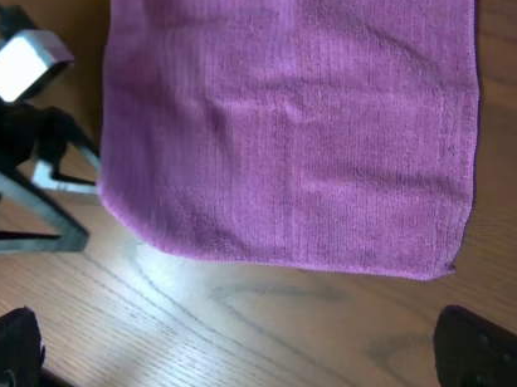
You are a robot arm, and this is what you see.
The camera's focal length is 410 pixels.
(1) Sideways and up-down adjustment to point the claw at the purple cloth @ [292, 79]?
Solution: Correction is 4.9 cm right and 1.3 cm up.
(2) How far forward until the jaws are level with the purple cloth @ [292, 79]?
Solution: Around 27.5 cm forward.
